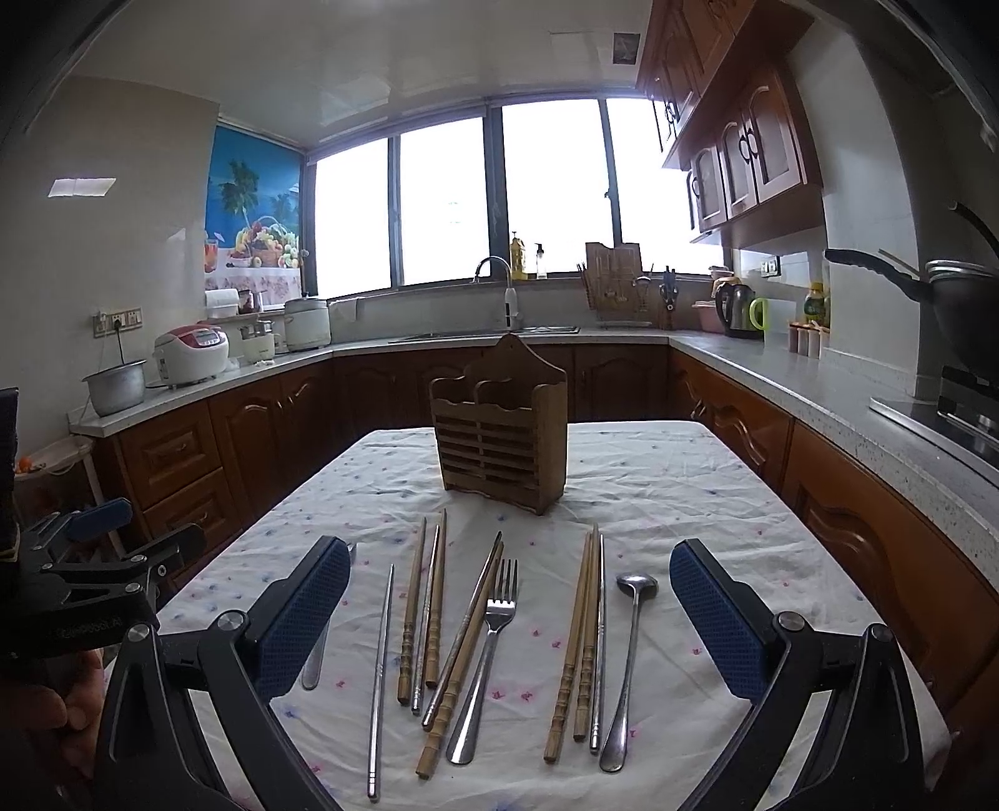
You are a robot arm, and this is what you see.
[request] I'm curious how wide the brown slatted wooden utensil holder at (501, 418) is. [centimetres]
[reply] ~14.6 centimetres.
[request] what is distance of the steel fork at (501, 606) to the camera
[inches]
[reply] ~9.8 inches.
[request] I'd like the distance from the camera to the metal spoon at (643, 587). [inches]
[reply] ~9.8 inches.
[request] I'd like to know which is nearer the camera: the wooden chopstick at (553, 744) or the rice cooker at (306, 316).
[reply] The wooden chopstick.
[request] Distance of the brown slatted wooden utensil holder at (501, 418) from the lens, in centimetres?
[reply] ~36.8 centimetres.
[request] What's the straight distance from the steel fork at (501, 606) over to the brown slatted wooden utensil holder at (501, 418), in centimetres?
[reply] ~18.0 centimetres.
